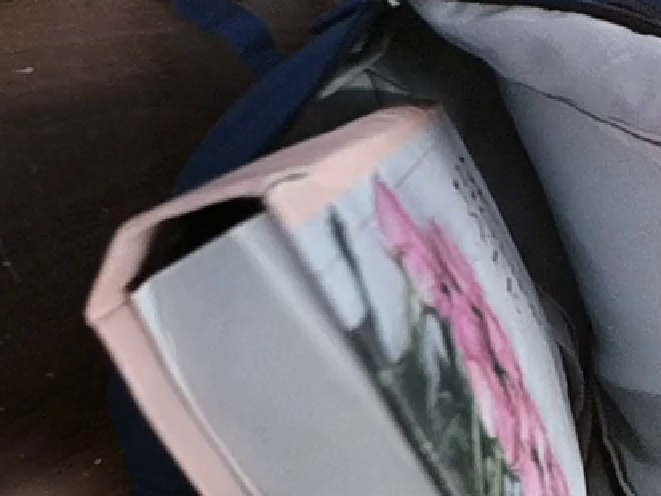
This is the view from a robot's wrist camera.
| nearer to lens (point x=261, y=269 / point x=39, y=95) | point x=261, y=269 |
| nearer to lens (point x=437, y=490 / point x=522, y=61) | point x=437, y=490 |
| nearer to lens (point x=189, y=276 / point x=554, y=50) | point x=189, y=276 |
